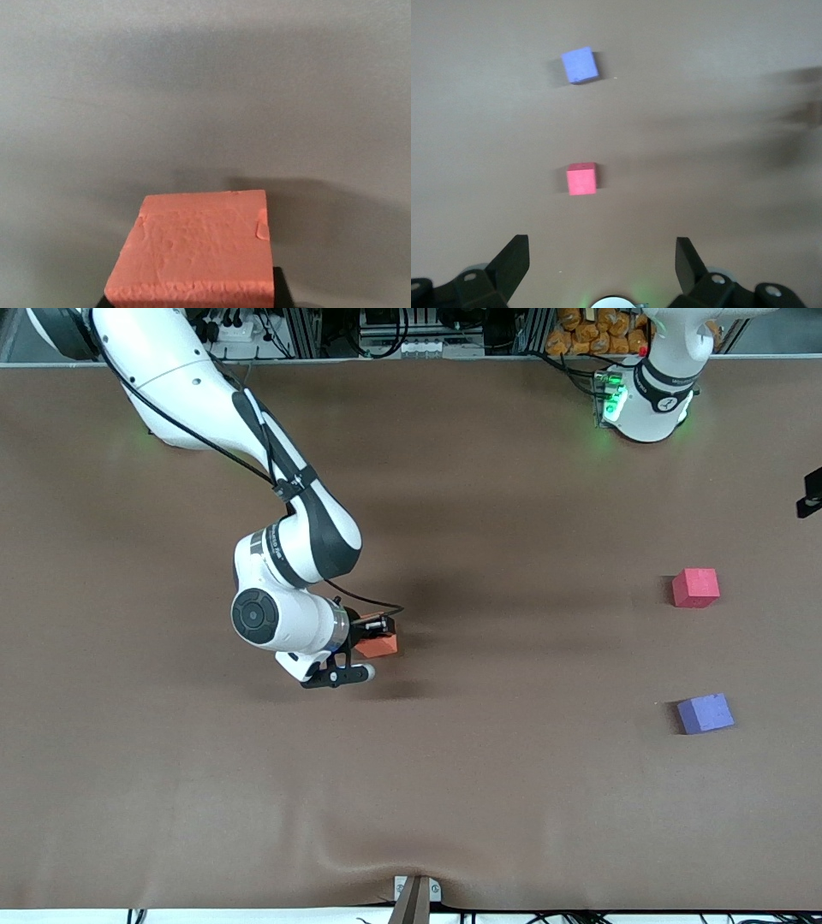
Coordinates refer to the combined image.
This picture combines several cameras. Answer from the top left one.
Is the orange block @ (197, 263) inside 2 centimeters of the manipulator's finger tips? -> Nope.
